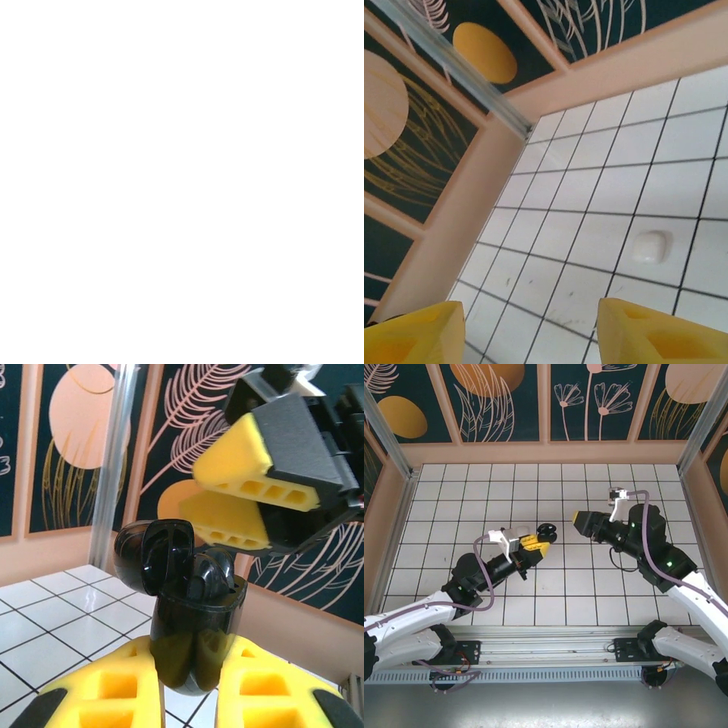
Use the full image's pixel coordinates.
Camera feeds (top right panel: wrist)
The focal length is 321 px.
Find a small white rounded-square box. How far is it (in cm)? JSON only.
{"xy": [651, 245], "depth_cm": 45.1}
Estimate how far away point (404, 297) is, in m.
0.76
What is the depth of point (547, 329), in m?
0.51
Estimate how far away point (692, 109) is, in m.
0.54
